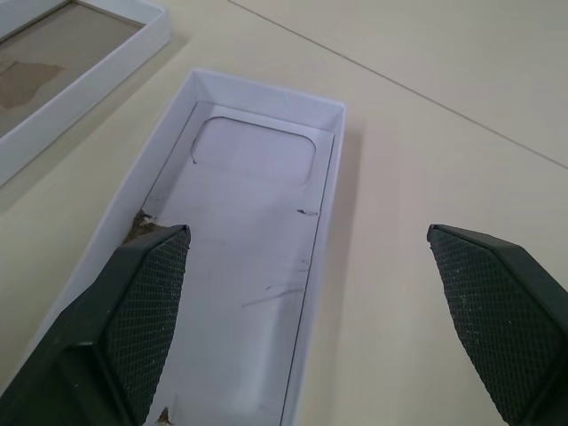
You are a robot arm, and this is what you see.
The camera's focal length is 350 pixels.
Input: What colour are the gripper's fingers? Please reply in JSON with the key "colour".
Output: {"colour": "black"}
Input: Can you tell how far the point @ x=252, y=257 is from the camera, in cm? Round it.
Output: ~18 cm
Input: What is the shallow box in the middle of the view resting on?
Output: It is resting on a flat, pale surface.
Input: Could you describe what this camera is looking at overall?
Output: The view looks down at a pale, cream-coloured surface with a shallow white tray-like box lying on it, and part of another one shows at the upper left. The box in the middle has some brown patches and a few dark scuffs inside. Two dark, textured gripper fingers reach in from the lower corners.
